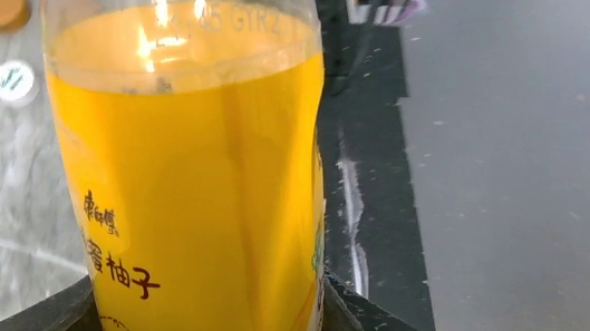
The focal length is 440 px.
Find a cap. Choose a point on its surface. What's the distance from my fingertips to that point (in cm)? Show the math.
Where the fingertips would meet: pixel (223, 266), depth ≈ 14.9 cm
Cap: pixel (15, 86), depth ≈ 31.4 cm
Forward = object depth - fingertip depth = 31.4 - 14.9 = 16.5 cm
Right of the fingertips ≈ -15.7 cm
Down from the fingertips ≈ -11.1 cm
Distance = √(forward² + right² + down²) = √(16.5² + (-15.7)² + (-11.1)²) = 25.3 cm
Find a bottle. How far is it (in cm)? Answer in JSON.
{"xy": [183, 61], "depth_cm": 5.6}
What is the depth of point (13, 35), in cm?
33.5
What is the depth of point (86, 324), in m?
0.093
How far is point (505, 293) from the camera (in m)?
0.317
